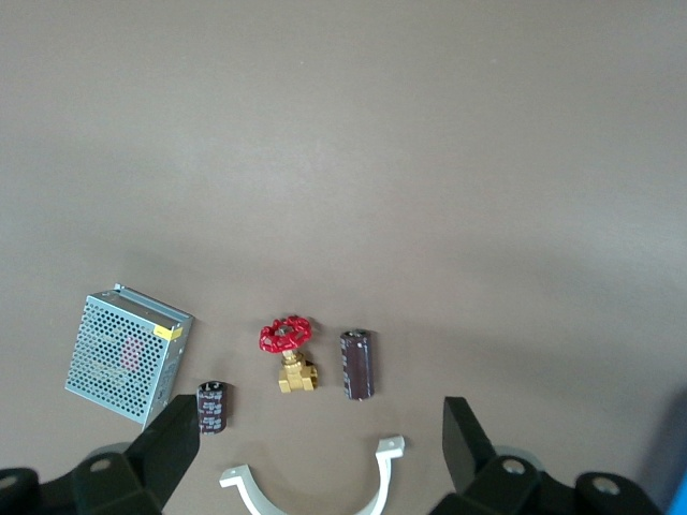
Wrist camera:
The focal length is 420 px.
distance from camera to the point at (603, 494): 3.6 in
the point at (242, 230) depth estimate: 16.7 in
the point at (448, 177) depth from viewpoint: 15.2 in
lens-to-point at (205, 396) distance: 16.5 in
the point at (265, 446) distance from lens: 17.6 in
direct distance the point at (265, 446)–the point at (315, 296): 7.0 in
